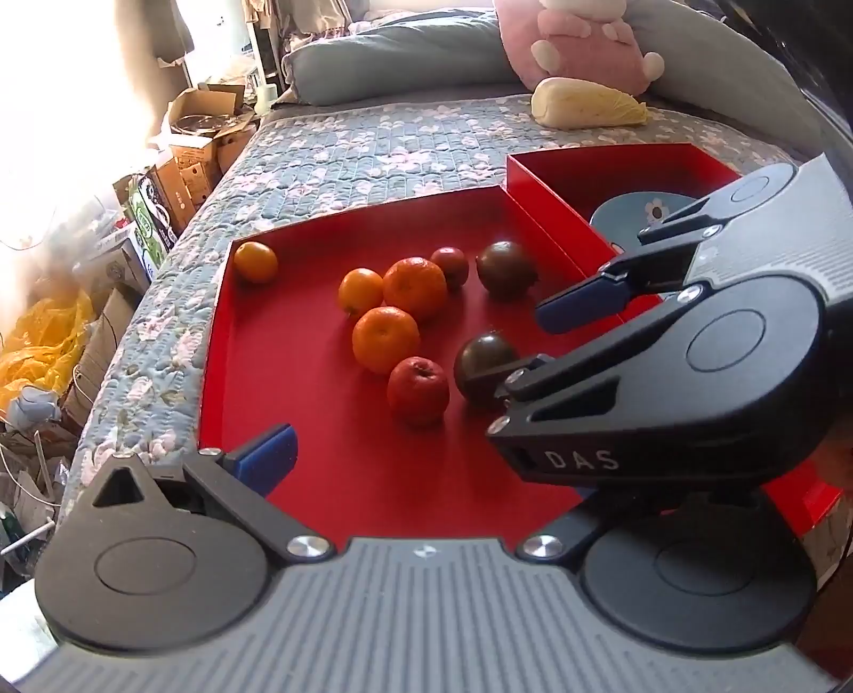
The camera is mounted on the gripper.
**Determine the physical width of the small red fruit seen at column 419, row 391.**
0.032 metres

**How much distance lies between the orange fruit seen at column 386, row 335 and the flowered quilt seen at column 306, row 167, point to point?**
0.355 metres

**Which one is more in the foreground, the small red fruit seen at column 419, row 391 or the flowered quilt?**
the small red fruit

